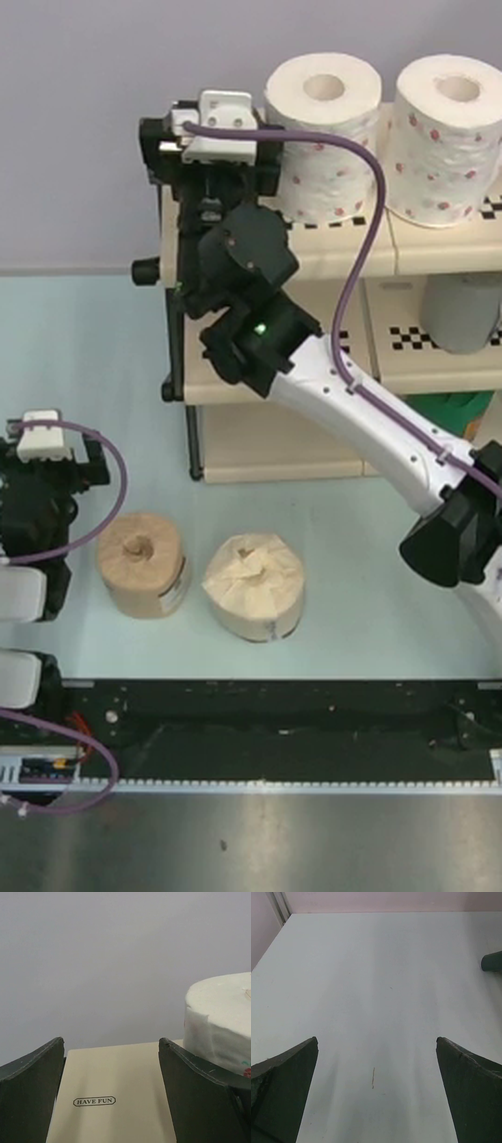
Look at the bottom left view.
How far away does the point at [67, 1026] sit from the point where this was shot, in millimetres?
The point at [67, 1026] sits about 485 millimetres away.
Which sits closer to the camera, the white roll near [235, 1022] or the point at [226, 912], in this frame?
The white roll near [235, 1022].
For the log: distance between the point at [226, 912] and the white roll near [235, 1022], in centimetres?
39.5 centimetres or so.
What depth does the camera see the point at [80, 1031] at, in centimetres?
49.2 centimetres.
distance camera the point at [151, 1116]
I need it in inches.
Somewhere near 7.0 inches.
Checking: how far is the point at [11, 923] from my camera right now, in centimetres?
38.1 centimetres.
